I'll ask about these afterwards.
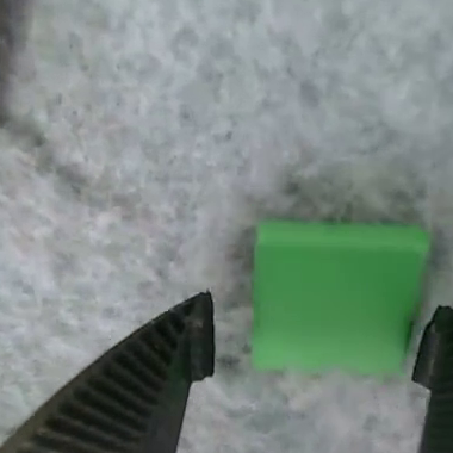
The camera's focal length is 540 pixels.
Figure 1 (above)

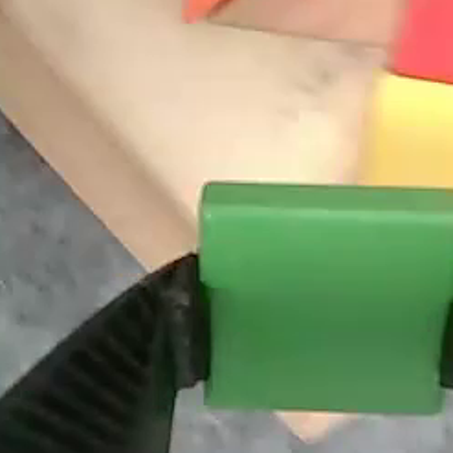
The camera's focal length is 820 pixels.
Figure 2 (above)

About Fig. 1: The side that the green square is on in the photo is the right.
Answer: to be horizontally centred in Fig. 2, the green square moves left.
